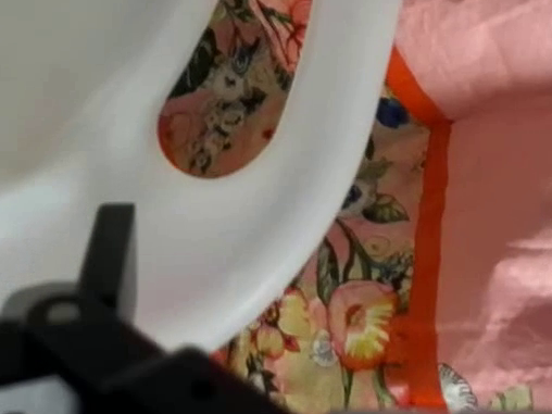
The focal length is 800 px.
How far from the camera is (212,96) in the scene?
0.341m

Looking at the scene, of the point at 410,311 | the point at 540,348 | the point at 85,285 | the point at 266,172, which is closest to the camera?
the point at 85,285

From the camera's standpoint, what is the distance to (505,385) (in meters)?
0.225

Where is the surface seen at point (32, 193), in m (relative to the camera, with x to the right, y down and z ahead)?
(-0.048, -0.003, 0.155)

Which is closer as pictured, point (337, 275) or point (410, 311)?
point (410, 311)

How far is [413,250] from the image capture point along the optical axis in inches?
10.20

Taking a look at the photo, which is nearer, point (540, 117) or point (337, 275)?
point (540, 117)

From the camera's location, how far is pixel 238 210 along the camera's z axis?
182mm

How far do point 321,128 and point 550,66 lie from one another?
85 millimetres

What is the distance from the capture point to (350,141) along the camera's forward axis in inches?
7.35

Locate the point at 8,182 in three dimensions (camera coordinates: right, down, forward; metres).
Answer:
(-0.052, -0.005, 0.151)

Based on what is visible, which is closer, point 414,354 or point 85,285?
point 85,285

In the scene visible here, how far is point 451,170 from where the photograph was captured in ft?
0.836

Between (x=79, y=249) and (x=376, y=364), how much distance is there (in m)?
0.117

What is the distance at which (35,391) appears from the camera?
11.1 centimetres

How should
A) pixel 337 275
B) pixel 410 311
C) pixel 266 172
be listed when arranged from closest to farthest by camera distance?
pixel 266 172
pixel 410 311
pixel 337 275

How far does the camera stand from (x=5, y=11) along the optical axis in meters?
0.147

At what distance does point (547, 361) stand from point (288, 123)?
0.313 feet

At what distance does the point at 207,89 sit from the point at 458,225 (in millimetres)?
143

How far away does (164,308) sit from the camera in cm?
17.3

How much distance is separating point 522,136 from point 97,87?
0.440 ft

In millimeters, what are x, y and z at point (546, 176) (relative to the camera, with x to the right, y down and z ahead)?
(73, -9, 228)

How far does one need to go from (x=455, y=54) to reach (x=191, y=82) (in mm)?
141
